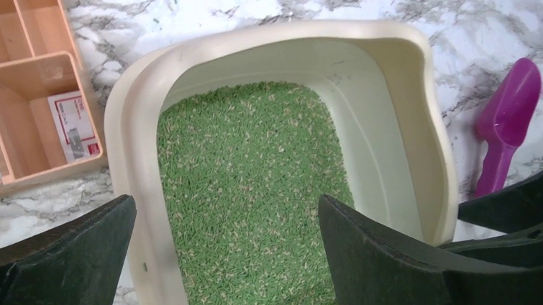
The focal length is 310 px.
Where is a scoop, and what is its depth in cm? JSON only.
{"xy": [505, 116], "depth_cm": 41.6}
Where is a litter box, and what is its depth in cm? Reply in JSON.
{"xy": [402, 165], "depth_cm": 32.0}
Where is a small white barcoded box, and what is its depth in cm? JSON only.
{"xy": [67, 107], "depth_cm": 29.7}
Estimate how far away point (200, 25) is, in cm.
35.2
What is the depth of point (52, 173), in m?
0.24
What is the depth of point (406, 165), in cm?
31.4
